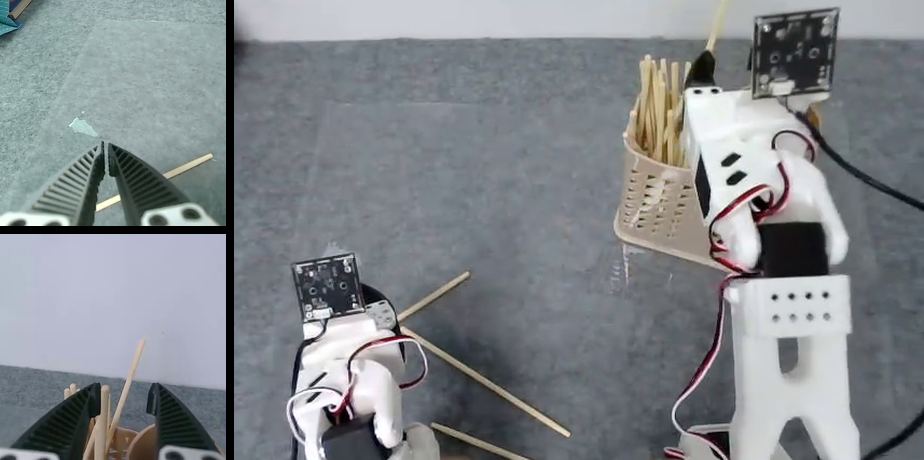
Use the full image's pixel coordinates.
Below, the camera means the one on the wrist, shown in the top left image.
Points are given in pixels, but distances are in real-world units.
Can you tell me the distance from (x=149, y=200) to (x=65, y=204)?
0.033 metres

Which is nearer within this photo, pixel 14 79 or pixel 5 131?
pixel 5 131

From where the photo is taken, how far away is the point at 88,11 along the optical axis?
0.379 meters

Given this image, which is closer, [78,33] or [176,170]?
[176,170]

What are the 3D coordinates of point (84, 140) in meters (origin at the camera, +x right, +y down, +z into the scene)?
(-0.031, 0.031, 0.237)

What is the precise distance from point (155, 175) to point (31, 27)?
0.361 m

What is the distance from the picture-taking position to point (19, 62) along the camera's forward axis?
32.6 centimetres

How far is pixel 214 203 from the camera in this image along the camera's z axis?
18.4 centimetres

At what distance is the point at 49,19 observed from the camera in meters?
0.380

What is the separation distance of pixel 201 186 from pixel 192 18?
0.260 meters

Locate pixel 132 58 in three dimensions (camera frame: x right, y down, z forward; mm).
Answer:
(28, -77, 298)

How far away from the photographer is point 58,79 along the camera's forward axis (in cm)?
29.5

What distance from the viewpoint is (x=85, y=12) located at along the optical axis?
379 mm

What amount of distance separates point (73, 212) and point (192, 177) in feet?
0.494

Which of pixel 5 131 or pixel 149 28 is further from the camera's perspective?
pixel 149 28

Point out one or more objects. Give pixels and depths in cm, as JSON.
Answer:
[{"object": "loose chopstick", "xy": [186, 166], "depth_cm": 20.5}]

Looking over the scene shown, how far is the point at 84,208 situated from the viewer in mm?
85

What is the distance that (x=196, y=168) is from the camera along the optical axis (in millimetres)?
203
